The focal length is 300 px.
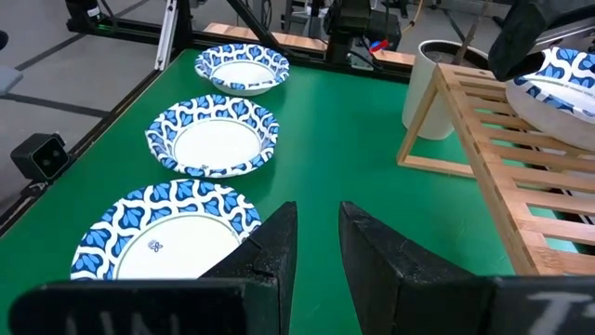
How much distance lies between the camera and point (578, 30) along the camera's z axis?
227 mm

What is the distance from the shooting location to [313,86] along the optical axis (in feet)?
2.13

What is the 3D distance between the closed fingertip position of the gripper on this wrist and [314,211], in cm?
29.2

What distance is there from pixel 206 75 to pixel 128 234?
0.34 metres

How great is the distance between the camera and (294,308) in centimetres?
30.2

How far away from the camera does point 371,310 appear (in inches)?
2.92

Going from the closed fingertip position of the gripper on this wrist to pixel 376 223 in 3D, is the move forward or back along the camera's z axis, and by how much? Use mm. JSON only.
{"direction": "back", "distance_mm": 25}

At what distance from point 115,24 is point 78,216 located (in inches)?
22.95

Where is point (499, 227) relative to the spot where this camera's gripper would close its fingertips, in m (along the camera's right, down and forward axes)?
(0.135, 0.024, 0.103)

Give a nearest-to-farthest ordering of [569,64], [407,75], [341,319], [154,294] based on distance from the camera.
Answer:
[154,294] < [341,319] < [569,64] < [407,75]

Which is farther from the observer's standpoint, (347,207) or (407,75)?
(407,75)

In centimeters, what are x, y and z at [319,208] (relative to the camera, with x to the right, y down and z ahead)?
(3.2, 5.4, 40.3)

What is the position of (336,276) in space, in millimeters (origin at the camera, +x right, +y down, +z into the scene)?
(44, 118, 329)

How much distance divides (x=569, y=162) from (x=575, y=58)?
6.60 inches

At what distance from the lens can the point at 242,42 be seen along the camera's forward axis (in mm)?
758

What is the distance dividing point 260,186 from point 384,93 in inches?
15.21

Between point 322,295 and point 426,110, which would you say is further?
point 426,110

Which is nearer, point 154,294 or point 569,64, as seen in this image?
point 154,294

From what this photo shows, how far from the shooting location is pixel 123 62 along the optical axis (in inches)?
93.49

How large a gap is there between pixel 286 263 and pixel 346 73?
689 millimetres

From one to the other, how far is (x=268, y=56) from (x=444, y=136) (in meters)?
0.40

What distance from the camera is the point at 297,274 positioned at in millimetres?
329

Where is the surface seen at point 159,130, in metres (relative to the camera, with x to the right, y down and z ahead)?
(-0.191, -0.053, 0.423)

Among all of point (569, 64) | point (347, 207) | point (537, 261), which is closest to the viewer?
point (347, 207)

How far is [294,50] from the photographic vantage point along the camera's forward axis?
29.60 inches

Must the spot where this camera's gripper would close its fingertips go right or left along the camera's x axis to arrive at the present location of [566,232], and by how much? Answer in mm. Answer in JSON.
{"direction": "right", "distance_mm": 168}

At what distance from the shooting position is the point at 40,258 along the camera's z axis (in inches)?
12.37
